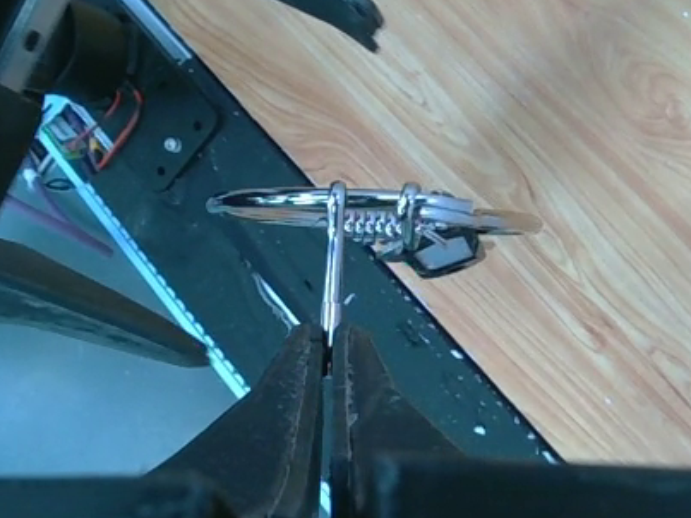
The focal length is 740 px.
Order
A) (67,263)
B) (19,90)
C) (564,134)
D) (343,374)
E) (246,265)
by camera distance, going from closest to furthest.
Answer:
(343,374)
(19,90)
(564,134)
(246,265)
(67,263)

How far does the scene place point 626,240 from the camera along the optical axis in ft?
1.26

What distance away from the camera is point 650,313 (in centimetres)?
38.0

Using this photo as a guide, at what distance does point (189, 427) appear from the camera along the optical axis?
0.49 metres

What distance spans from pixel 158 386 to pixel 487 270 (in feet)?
0.78

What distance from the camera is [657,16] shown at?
1.222 feet

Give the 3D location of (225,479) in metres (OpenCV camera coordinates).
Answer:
(-0.012, 0.022, 0.073)

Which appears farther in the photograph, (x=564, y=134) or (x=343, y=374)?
(x=564, y=134)

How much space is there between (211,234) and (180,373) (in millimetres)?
96

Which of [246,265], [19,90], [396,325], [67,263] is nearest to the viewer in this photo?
[19,90]

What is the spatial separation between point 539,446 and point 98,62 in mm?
348

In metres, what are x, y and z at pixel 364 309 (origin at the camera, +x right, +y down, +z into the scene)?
(0.011, 0.030, 0.439)

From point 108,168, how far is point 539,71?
29.3 centimetres

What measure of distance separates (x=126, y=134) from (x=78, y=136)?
48mm

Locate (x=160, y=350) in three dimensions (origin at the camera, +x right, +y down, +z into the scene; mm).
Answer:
(-42, 21, 166)

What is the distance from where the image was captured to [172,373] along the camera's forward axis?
492mm

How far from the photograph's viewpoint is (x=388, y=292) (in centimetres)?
43.4

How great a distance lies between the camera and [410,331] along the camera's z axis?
16.87 inches

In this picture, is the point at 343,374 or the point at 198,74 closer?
the point at 343,374

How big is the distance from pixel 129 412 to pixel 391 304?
0.21 meters

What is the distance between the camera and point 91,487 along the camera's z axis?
0.03 metres

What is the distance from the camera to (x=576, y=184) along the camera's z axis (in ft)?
1.28

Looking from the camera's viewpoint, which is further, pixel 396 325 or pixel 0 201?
pixel 396 325
